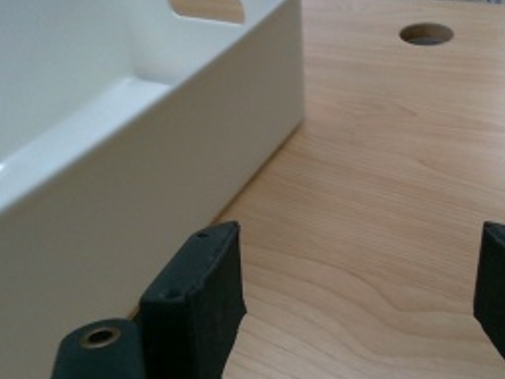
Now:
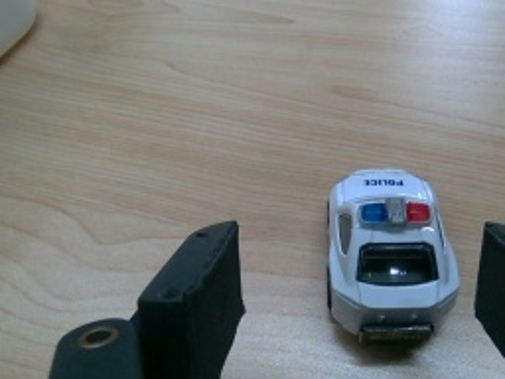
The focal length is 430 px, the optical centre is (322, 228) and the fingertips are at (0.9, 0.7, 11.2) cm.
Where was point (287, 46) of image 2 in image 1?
out of view
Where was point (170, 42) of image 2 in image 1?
[416, 142]
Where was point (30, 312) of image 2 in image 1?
[352, 361]
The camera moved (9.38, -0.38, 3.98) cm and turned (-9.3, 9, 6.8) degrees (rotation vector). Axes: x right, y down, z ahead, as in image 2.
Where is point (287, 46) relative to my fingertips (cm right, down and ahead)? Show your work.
In image 1: out of view, so can't triangulate
Estimated depth: about 23.5 cm
Right of the camera = (x - centre x) * depth / focal length = (287 - 322) * 23.5 / 430 = -1.9 cm
Down from the camera = (y - centre y) * depth / focal length = (46 - 228) * 23.5 / 430 = -9.9 cm
From the fingertips = (right, down, depth) - fingertips = (-1.9, -9.9, 23.5) - (0.9, 0.7, 11.2) = (-2.8, -10.6, 12.3) cm
Between the fingers? no
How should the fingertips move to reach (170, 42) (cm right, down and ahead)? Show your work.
In image 1: (416, 142)
Lens distortion: small
Without the rotation = (416, 142) rotated by (9.3, -9, -6.8) degrees = (335, 62)
Parallax in x = 335 - 170 = 165 px
Pixels from centre = 335 - 322 = 13 px
Depth = (focal length * move right - pixels from centre * move ahead) / parallax = (430 * 9.38 - 13 * 3.98) / 165 = (4033.4 - 51.74) / 165 = 3981.66 / 165 = 24.1 cm
Right of the camera = (x - centre x) * depth / focal length = (170 - 322) * 24.1 / 430 = -8.5 cm
Down from the camera = (y - centre y) * depth / focal length = (42 - 228) * 24.1 / 430 = -10.4 cm
From the fingertips = (right, down, depth) - fingertips = (-8.5, -10.4, 24.1) - (0.9, 0.7, 11.2) = (-9.4, -11.1, 12.9) cm
Between the fingers? no
